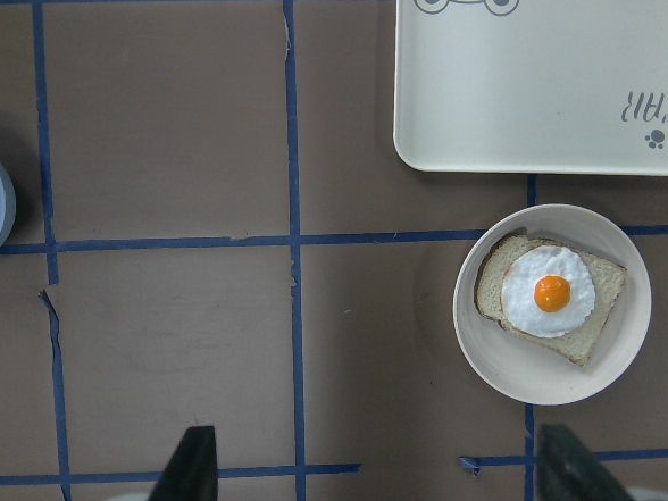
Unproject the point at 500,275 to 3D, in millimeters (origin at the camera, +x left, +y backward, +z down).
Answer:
(-164, -519, 25)

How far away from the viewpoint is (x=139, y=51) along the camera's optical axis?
509 millimetres

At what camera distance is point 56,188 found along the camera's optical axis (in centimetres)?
51.5

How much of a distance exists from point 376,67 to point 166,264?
0.285 m

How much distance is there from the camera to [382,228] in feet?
1.742

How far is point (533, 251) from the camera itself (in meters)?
0.516

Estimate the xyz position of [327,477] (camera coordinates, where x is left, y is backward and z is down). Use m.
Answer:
(0.007, -0.546, 0.236)

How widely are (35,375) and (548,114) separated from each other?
1.892ft

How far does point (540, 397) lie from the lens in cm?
52.7

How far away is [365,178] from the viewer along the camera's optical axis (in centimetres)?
52.7

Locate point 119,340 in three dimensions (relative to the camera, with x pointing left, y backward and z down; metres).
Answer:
(0.215, -0.528, 0.090)

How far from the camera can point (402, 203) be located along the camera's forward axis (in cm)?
53.0

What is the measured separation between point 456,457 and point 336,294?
212 mm

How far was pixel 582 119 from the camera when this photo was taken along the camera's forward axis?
53.0cm

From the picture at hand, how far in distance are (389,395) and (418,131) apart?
10.65 inches

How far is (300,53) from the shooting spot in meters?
0.516

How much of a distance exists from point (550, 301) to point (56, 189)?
0.494m

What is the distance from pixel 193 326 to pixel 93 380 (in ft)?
0.375
